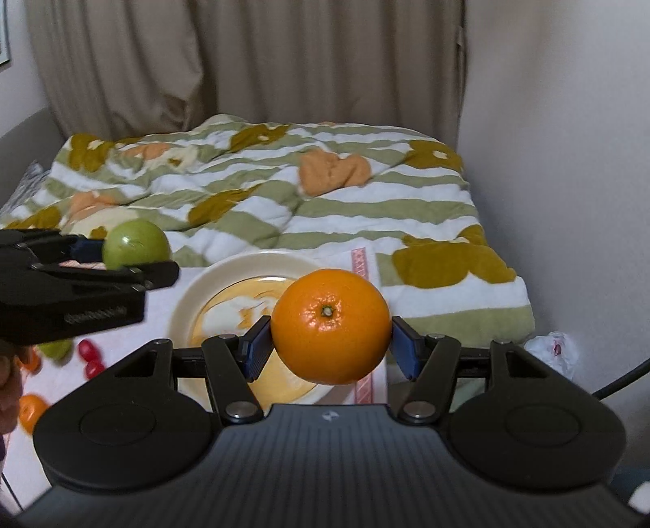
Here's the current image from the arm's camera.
Splitting the photo down the middle, which half would be safe to throw away if the part of the plate at pixel (x=213, y=307) is needed, left or right? Right.
Imagine a barrier running down the right edge of the frame. Which would be nearer to it sideways, the orange at pixel (x=330, y=321) or the green fruit at pixel (x=134, y=243)? The orange.
Does reaching the orange at pixel (x=330, y=321) with the camera take a longer move than reaching the green fruit at pixel (x=134, y=243)? No.
If the green fruit at pixel (x=134, y=243) were knocked directly away from the orange at pixel (x=330, y=321), would it slide toward the right or left edge of the picture? Left.
